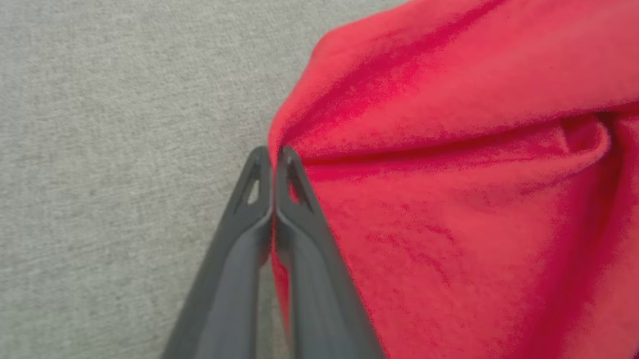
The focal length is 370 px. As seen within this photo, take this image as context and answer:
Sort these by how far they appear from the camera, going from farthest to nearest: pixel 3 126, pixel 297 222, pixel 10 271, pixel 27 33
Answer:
pixel 27 33
pixel 3 126
pixel 10 271
pixel 297 222

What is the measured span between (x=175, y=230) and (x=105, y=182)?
32mm

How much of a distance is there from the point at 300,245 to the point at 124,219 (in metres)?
0.075

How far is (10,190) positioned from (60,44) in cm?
7.9

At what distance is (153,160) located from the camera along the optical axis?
0.423 feet

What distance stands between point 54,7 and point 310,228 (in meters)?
0.188

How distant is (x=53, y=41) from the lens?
0.149 metres

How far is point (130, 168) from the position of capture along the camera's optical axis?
12.6 cm

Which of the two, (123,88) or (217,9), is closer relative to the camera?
(123,88)

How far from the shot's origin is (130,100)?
0.140 meters

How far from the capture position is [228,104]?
14.8cm

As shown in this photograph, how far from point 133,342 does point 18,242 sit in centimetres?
5.1

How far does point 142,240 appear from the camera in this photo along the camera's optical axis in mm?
115

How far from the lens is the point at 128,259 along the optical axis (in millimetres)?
112

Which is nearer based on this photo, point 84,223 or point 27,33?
point 84,223

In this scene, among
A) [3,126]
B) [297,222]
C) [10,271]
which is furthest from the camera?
[3,126]

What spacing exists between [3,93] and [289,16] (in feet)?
0.454

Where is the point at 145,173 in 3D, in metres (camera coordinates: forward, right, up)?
(0.126, -0.064, 0.002)

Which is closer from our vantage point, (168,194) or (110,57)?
(168,194)

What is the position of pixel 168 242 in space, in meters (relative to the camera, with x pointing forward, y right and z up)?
(0.117, -0.050, -0.021)

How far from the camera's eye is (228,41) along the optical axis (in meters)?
0.167

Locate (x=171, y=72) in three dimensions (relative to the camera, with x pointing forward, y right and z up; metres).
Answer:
(0.151, -0.066, 0.048)

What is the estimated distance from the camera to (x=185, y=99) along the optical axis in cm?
14.5
